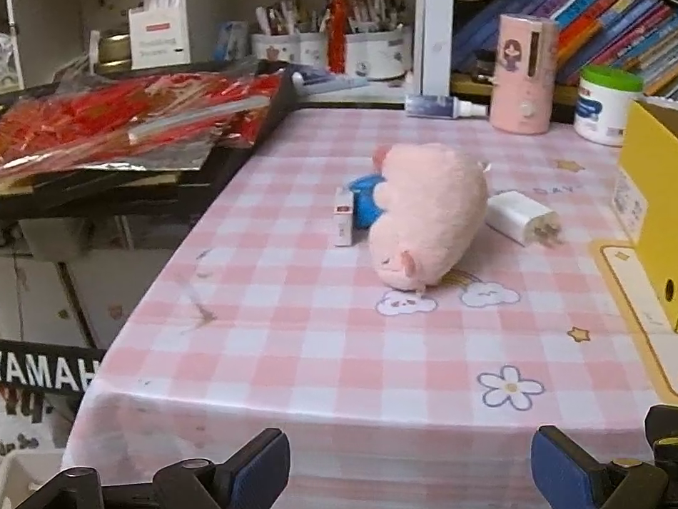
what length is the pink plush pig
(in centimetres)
roughly 10.5 cm
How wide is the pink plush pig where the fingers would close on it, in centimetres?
roughly 7.3 cm
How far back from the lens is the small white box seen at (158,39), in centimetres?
roughly 79.4 cm
